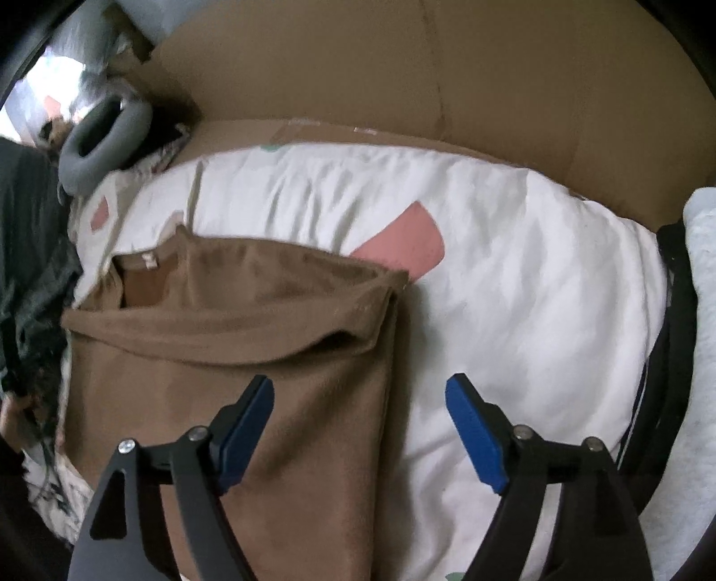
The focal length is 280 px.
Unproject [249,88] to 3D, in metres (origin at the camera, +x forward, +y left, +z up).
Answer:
(0.281, 0.161, 0.303)

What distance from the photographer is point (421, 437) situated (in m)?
0.136

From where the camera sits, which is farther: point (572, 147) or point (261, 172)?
point (261, 172)

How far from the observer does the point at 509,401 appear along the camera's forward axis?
129 millimetres

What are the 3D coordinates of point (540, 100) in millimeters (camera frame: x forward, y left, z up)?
(124, -128, 143)

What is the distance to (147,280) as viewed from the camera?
0.248 meters

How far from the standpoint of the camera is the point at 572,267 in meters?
0.134

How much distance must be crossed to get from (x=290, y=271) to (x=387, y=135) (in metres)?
0.181

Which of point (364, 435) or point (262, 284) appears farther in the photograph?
point (262, 284)

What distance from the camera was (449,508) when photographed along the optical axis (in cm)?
11.6

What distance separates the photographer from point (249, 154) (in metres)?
0.279

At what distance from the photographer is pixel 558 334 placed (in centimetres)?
12.9

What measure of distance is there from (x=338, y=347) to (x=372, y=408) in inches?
1.58

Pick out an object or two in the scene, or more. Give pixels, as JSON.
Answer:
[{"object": "neck pillow", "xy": [101, 139]}]

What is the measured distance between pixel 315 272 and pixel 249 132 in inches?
12.30

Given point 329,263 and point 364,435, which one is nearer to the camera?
point 364,435

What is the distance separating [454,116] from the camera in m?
0.190

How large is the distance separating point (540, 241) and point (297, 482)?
8.44 inches
